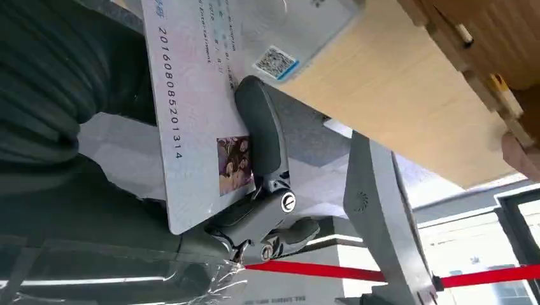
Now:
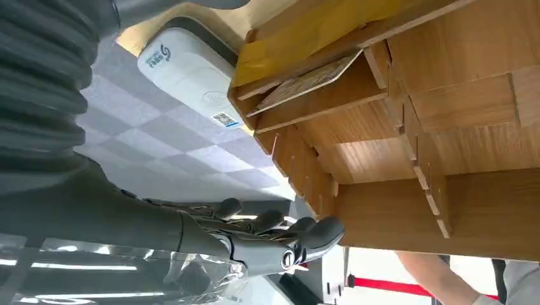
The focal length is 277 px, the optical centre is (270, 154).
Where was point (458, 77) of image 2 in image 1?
out of view
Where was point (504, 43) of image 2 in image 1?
out of view
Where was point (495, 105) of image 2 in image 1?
out of view
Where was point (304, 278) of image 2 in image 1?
[387, 295]
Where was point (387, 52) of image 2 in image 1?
out of view
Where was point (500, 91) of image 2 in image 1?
out of view
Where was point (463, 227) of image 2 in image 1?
out of view
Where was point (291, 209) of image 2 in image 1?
[335, 225]
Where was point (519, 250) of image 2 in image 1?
out of view
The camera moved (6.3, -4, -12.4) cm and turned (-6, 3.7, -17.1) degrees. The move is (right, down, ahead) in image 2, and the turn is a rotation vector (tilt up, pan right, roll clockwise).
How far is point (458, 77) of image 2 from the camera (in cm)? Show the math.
Same point in image 1: out of view, so can't triangulate
Depth by eye ≈ 14.3 cm
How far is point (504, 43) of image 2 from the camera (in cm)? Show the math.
Same point in image 1: out of view, so can't triangulate
Depth by eye ≈ 12.5 cm
